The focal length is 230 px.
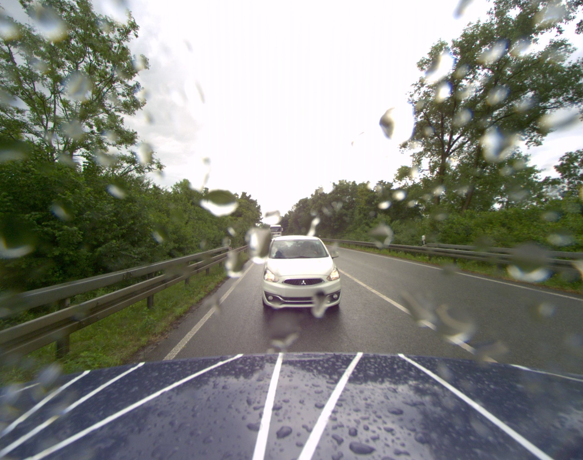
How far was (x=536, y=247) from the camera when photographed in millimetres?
9221

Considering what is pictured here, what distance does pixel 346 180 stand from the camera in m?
40.5

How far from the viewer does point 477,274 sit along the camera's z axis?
8427mm

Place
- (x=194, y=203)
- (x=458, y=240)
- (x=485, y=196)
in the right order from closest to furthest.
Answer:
(x=458, y=240), (x=194, y=203), (x=485, y=196)

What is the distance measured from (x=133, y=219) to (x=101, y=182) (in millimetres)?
1473

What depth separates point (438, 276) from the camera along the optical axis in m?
8.43

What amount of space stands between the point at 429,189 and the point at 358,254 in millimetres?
20004

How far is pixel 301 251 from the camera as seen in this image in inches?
264

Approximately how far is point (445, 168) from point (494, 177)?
438cm

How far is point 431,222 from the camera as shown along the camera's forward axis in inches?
600

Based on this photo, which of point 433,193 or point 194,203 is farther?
point 433,193

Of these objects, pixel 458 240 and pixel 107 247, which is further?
pixel 458 240

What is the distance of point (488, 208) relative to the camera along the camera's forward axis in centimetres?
2674

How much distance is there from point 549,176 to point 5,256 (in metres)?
42.6

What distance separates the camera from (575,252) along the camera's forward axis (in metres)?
7.53

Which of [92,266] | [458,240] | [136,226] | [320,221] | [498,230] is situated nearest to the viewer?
[92,266]

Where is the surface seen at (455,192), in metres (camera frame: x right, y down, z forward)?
(17.75, -4.00, 26.18)

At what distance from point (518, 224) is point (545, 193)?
83.3 feet

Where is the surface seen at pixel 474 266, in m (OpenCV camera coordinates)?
(8.33, 1.69, 10.95)

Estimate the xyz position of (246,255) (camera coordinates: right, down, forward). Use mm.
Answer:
(-3348, 1878, 16969)

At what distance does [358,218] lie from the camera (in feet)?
96.8

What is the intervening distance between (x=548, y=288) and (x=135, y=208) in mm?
12152

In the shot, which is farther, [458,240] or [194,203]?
[194,203]
